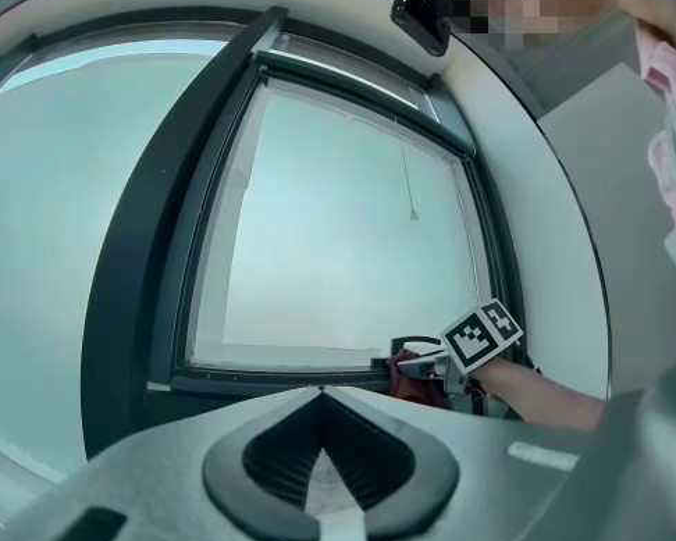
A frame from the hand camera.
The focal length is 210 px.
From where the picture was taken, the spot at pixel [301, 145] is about 49.5 centimeters away.
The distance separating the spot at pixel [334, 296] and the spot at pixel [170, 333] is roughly 29.2 centimeters.
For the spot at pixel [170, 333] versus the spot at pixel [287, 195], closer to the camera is the spot at pixel [170, 333].
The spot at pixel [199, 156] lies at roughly 29.5 centimeters from the camera.
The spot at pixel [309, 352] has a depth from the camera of 36.5 centimeters.
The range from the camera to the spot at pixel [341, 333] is 40.1 centimeters.
